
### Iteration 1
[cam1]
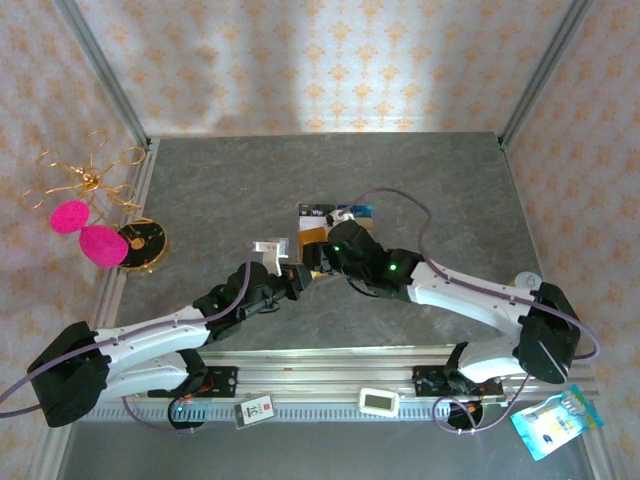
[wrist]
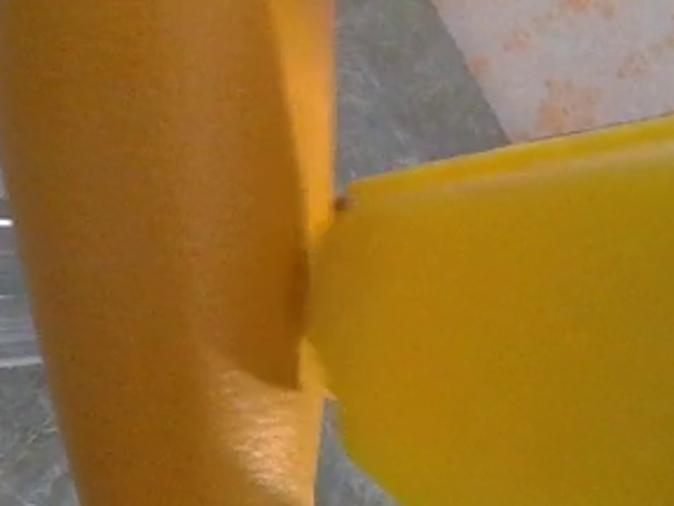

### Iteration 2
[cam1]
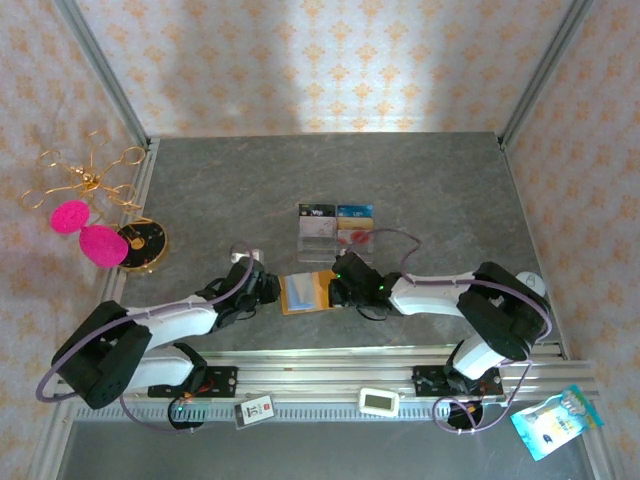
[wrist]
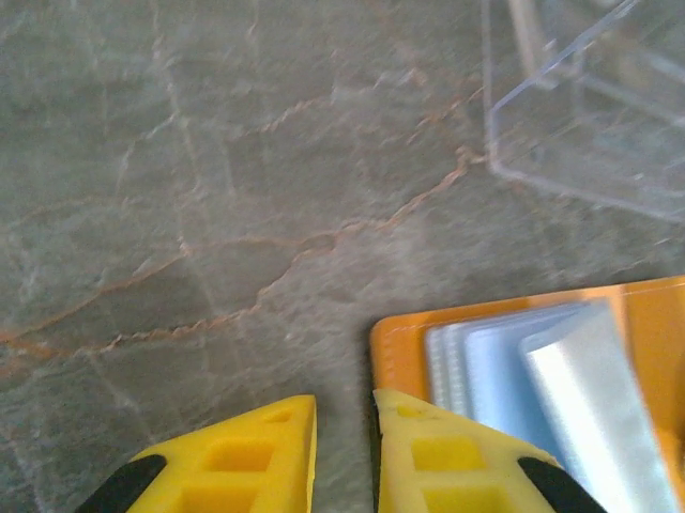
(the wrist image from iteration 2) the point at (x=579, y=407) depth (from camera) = 4.0 inches.
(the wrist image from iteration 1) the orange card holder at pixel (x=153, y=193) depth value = 2.3 inches.
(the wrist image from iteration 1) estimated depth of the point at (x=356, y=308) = 2.4 inches.
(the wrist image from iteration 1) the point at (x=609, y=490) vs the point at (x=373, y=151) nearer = The point at (x=609, y=490).
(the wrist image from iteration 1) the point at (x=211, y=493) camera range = 2.5 inches.
